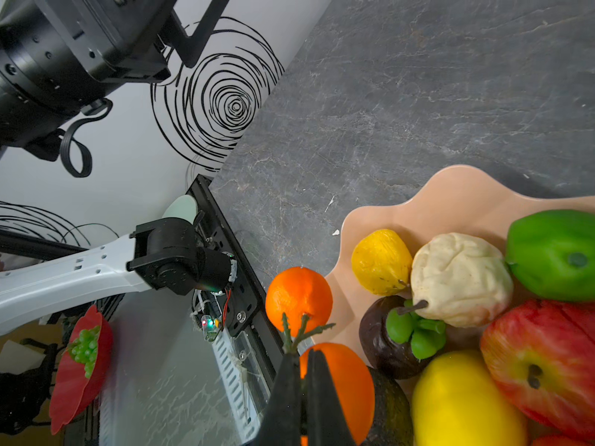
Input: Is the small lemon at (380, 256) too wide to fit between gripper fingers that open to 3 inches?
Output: No.
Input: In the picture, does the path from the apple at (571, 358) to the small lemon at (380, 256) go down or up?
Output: Up.
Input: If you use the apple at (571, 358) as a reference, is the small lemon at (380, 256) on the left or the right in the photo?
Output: Left.
